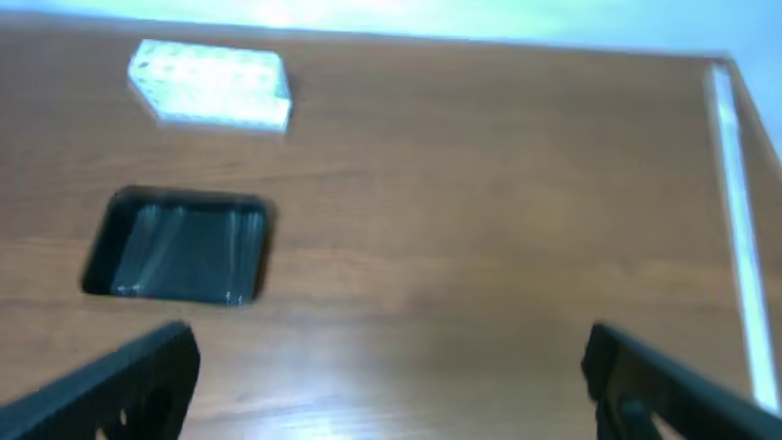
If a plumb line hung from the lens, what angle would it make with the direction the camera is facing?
25°
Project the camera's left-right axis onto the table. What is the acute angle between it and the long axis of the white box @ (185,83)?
3°
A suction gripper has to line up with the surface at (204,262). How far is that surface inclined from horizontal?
1°
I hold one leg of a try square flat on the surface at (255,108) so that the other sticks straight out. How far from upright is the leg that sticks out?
83°
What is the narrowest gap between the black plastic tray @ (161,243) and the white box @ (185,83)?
11 cm
